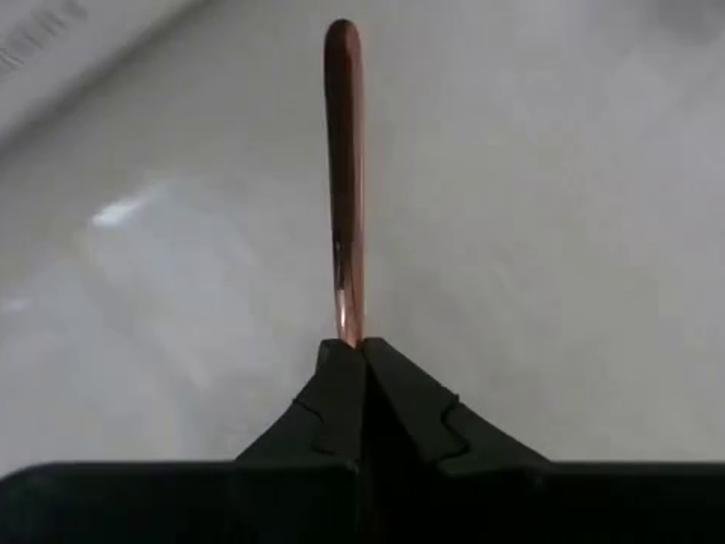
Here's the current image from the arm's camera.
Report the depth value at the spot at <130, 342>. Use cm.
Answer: Approx. 14.9 centimetres
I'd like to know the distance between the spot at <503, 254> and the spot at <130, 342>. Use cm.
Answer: Approx. 12.0 centimetres
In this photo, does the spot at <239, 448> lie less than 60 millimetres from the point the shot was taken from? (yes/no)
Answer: No
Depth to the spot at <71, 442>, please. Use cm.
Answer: Approx. 14.3 centimetres
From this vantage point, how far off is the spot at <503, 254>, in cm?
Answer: Approx. 15.7 centimetres
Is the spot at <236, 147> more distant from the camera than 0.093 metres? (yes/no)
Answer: Yes
